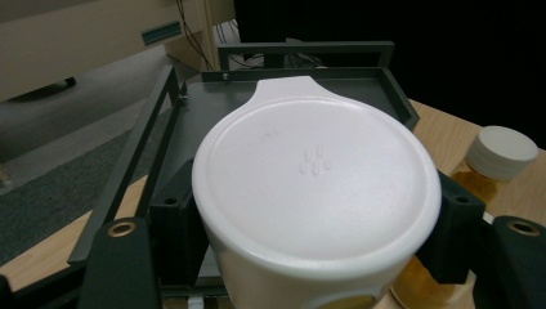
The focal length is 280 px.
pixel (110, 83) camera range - 6.4 ft
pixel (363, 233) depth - 0.2 ft
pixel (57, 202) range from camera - 4.1 ft
